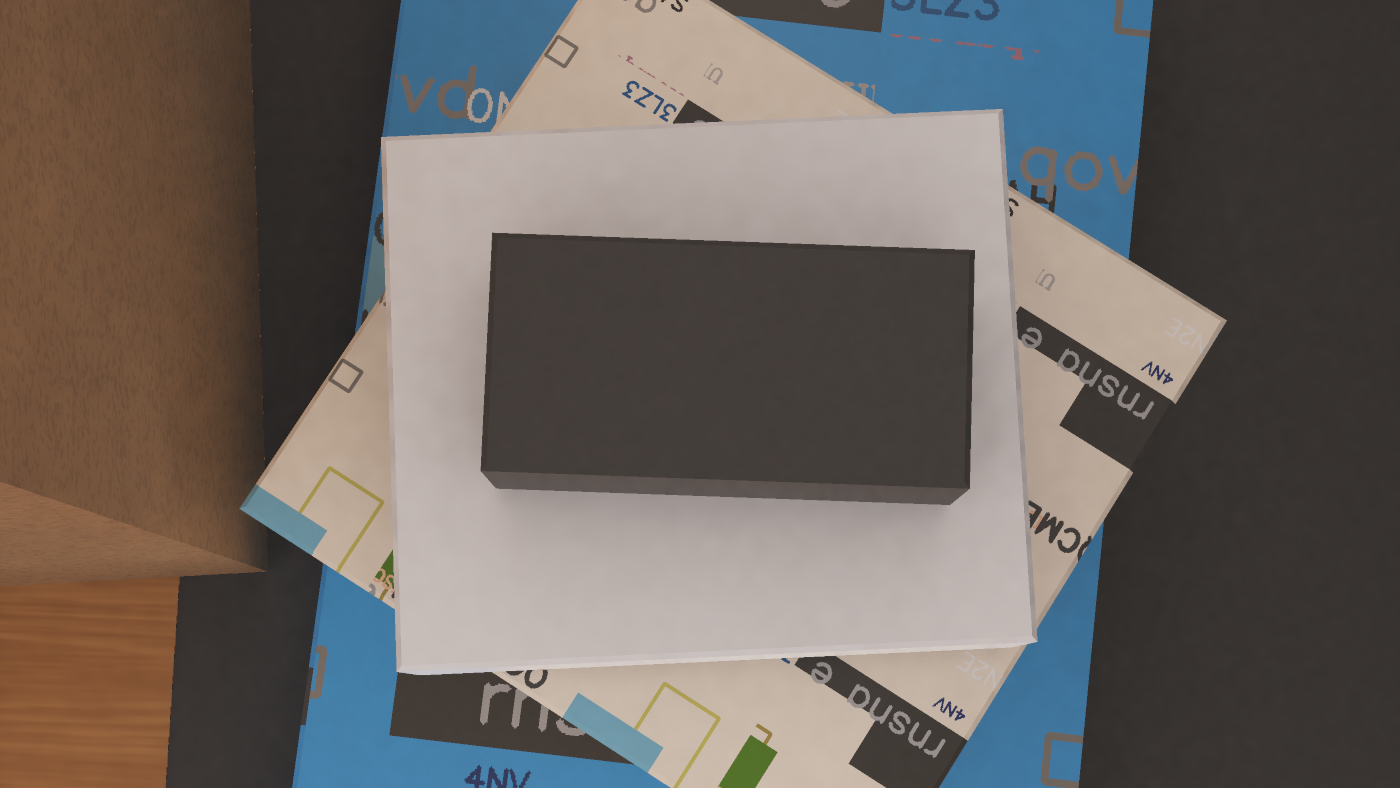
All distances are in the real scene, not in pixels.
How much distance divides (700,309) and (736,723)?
0.251 ft

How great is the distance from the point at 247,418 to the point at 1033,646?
0.145 meters

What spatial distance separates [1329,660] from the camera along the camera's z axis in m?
0.436

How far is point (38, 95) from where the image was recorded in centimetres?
29.5

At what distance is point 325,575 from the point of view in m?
0.416

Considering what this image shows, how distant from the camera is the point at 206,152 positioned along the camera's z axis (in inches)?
15.78

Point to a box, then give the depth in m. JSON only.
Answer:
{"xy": [729, 369], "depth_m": 0.304}

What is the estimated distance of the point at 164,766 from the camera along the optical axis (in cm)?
43.3

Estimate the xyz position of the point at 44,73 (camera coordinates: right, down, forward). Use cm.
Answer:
(-8.2, -4.0, 29.8)

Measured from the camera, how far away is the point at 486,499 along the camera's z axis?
0.328 metres

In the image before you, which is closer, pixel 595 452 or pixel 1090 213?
pixel 595 452

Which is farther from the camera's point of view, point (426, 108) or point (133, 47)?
point (426, 108)

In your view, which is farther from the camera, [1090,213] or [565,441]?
[1090,213]

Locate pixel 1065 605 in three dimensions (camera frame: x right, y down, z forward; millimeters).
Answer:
(64, 37, 415)

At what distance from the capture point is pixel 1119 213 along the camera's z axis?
0.424m

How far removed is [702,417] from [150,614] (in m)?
0.171

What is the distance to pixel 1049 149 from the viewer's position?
425mm
